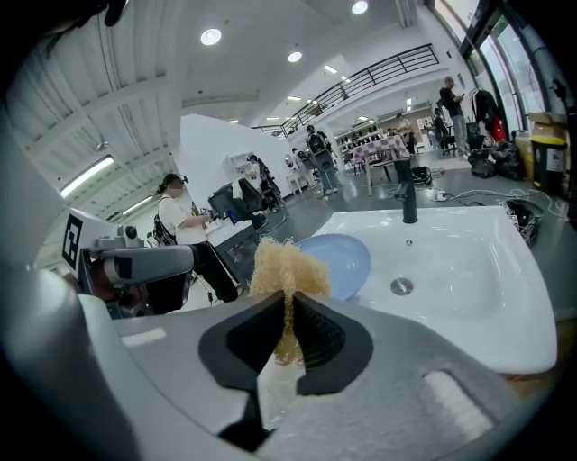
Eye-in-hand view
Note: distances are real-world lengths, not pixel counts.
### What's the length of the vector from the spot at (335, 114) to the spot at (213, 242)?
19.0 ft.

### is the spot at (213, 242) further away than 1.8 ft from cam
Yep.

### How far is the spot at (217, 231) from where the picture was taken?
4.8 ft.

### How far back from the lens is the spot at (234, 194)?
6.5 ft.

